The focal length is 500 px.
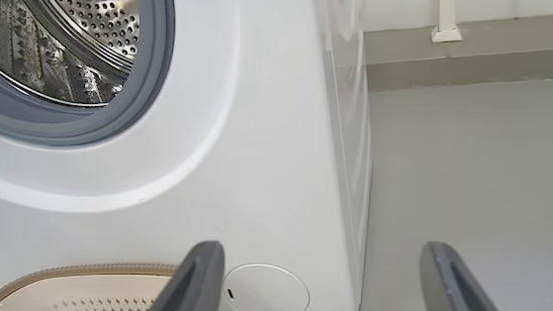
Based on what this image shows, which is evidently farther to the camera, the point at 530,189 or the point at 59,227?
the point at 530,189

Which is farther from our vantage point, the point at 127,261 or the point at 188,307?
the point at 127,261

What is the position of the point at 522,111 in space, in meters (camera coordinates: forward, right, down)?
(1.005, 0.506, -0.090)

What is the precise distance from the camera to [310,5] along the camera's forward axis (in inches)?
15.75

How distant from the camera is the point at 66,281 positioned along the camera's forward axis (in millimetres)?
618

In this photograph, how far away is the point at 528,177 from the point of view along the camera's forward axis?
2.674ft

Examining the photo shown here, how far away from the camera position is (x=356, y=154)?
644 mm

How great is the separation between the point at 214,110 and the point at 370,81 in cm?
75.6

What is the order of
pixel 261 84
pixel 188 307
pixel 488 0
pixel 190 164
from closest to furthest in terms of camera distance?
pixel 188 307
pixel 261 84
pixel 190 164
pixel 488 0

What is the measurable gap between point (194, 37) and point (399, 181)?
0.531 metres

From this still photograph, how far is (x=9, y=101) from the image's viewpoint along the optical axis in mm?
563

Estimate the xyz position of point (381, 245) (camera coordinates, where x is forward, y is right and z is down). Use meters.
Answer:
(0.734, 0.157, 0.136)

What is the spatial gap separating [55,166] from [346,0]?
0.373 meters

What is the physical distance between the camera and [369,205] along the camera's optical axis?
821 mm

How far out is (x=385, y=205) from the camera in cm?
81.4

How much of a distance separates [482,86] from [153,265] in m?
0.870

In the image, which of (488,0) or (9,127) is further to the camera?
(488,0)

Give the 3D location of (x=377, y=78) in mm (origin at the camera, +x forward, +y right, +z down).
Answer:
(1157, 236, -177)

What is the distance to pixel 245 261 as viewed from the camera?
566 mm

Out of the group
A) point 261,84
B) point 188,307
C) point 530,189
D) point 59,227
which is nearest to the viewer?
point 188,307

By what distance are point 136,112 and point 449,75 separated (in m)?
0.841

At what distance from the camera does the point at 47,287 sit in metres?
0.618

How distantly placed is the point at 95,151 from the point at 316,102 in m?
0.256
